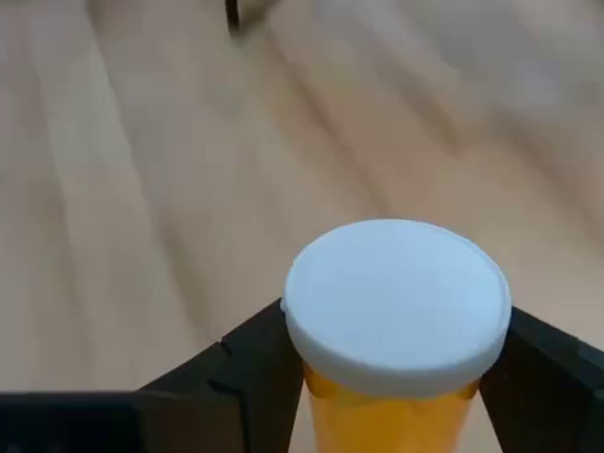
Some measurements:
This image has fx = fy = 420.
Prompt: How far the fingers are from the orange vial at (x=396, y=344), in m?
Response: 0.035

